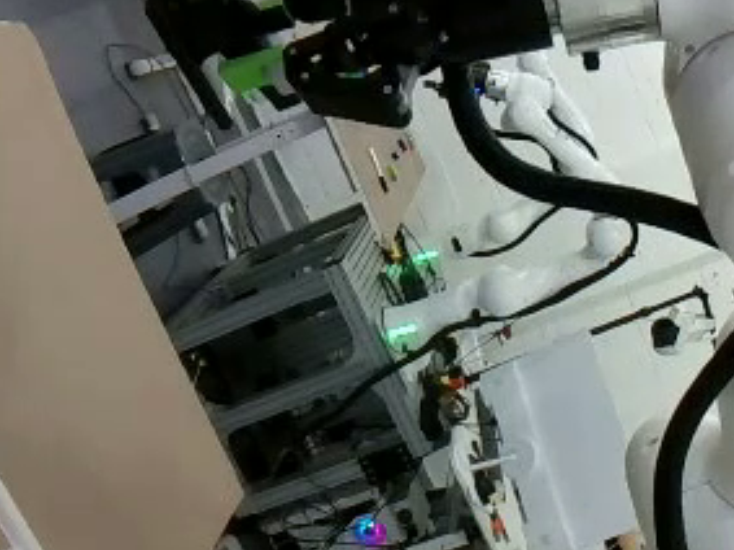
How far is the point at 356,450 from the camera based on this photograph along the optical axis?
2749 millimetres

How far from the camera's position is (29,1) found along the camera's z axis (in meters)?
2.848

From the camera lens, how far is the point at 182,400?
1.040 metres

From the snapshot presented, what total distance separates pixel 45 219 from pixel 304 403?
1907mm

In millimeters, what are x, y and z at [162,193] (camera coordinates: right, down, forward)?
(-526, -213, 2380)

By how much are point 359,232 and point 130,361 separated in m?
1.717

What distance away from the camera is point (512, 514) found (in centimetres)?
260.1

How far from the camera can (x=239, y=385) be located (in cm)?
275.2

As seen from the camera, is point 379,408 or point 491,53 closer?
point 491,53

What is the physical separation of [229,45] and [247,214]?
335.2 centimetres

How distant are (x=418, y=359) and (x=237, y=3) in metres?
2.224

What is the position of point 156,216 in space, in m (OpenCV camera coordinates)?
(-0.593, -0.169, 2.618)

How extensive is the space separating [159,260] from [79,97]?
608 millimetres

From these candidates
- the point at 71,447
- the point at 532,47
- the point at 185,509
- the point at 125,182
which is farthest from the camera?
the point at 125,182

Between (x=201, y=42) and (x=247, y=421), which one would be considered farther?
(x=247, y=421)

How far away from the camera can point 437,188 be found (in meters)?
3.729

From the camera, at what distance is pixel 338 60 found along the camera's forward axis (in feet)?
1.549

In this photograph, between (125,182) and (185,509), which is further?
(125,182)

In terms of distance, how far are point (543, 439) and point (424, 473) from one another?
15.37 inches

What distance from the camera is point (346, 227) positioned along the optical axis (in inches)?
110.14

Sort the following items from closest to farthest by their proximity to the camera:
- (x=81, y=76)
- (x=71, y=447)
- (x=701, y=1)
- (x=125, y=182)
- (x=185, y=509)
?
(x=701, y=1) < (x=71, y=447) < (x=185, y=509) < (x=125, y=182) < (x=81, y=76)

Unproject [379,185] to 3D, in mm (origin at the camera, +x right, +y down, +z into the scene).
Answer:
(32, -241, 2528)

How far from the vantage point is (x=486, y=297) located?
2.695 metres
